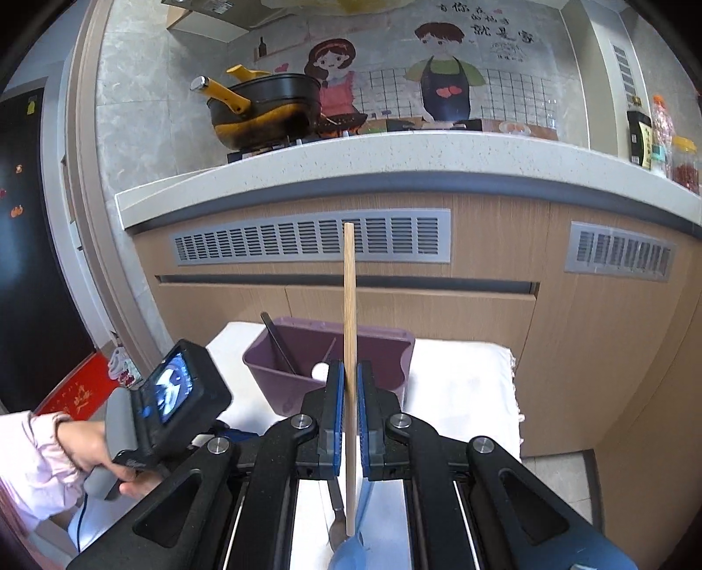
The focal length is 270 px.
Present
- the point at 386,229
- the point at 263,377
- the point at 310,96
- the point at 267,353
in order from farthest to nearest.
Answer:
the point at 310,96 > the point at 386,229 > the point at 267,353 > the point at 263,377

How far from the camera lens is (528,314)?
1.222 ft

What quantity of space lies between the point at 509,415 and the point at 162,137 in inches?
42.81

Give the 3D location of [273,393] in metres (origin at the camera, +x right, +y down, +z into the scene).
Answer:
(-0.092, 0.117, 0.307)

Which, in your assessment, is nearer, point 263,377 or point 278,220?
point 263,377

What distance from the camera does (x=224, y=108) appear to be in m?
0.48

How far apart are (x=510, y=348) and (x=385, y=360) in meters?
0.26

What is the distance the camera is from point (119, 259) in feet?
1.75

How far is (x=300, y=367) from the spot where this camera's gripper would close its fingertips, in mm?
245

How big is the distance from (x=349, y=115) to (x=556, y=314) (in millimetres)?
861

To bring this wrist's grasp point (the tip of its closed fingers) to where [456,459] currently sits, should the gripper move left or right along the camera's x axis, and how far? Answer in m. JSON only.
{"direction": "right", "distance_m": 0.031}

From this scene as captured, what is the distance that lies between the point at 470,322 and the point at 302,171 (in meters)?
0.35

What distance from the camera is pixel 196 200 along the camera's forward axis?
16.70 inches

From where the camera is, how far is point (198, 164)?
0.77 meters

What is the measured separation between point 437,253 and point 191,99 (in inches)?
39.10

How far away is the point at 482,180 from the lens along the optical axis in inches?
12.11

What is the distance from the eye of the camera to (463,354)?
39.7 centimetres

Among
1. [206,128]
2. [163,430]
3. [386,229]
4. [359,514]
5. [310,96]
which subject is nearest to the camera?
[163,430]

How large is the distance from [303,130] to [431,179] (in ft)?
1.46

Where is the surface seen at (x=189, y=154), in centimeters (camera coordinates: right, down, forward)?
(-55.6, -50.0, 72.1)

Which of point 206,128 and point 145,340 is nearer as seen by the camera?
point 145,340

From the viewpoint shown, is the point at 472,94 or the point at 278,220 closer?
the point at 278,220

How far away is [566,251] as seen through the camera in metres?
0.31

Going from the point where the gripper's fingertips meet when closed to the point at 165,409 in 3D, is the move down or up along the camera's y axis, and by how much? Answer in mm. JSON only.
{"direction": "down", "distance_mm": 48}

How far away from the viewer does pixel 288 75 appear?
460 millimetres

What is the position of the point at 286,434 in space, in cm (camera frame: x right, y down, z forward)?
(-1.9, 4.1, 7.2)

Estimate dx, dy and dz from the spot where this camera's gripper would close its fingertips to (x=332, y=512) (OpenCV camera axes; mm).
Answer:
(-19, 187, 86)
